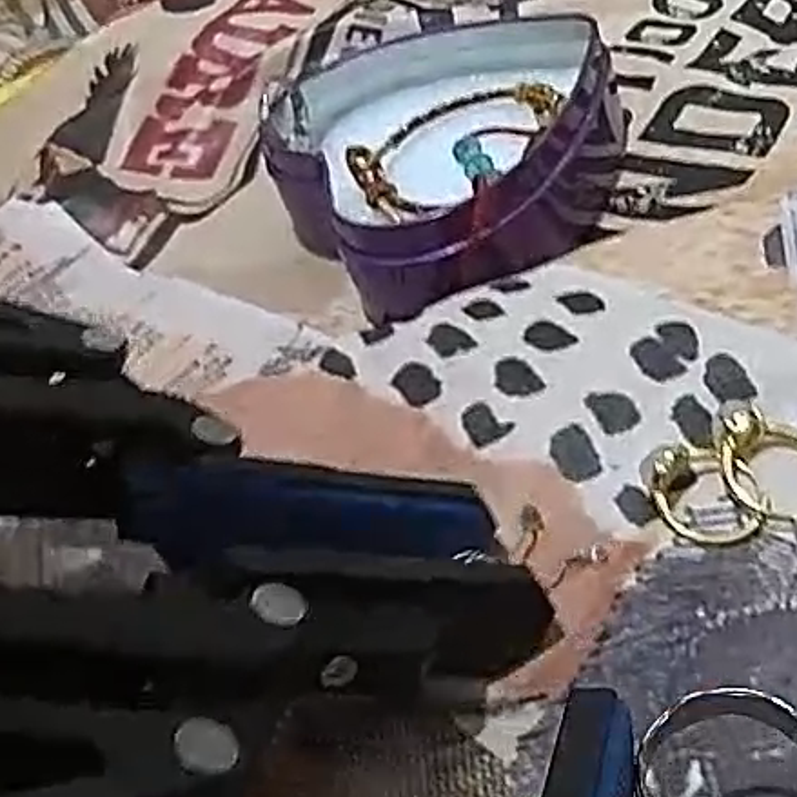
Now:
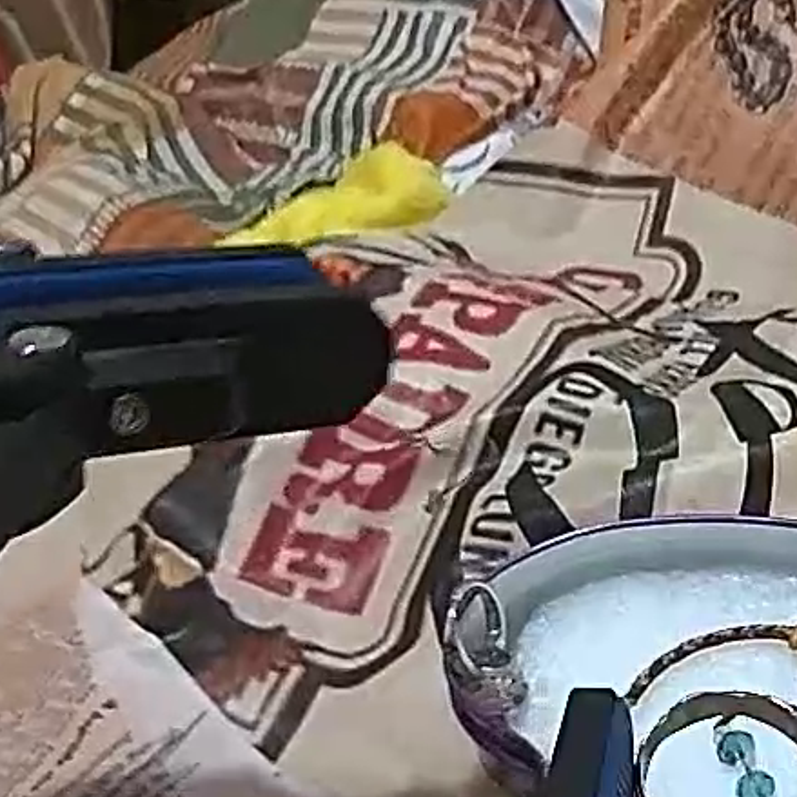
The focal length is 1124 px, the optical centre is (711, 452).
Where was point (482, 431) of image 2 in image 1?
[305, 43]
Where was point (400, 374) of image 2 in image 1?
[243, 21]
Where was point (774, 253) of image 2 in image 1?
out of view
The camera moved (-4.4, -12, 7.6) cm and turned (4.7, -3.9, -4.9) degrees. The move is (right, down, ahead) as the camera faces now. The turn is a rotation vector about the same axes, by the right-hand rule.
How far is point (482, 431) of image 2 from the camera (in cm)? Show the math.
Match in image 1: (305, 43)
Lens distortion: too large to triangulate
Estimated depth: about 30.7 cm
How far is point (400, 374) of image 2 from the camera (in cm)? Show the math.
Match in image 1: (243, 21)
Lens distortion: too large to triangulate
Estimated depth: about 32.0 cm
